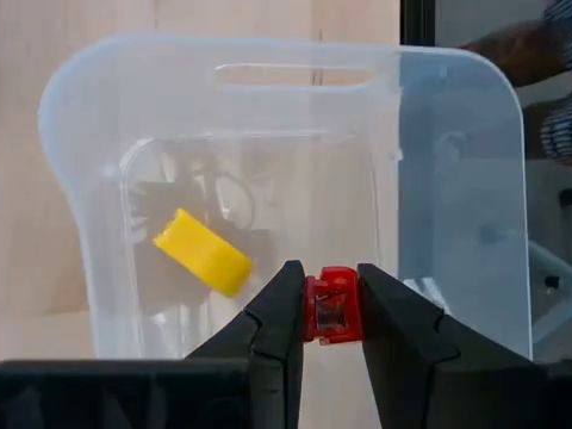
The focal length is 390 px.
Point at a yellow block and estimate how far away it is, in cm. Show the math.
Position in the image: (200, 250)
Opposite edges: (167, 225), (243, 283)
Size in pixels = sqrt((243 - 167)**2 + (283 - 225)**2) = 96 px
True size ~ 3.8 cm
Distance from the camera = focal length * true size / size in pixels = 390 * 3.8 / 96 = 15.4 cm
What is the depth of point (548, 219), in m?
1.426
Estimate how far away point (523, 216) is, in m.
0.127
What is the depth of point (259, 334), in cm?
6.6
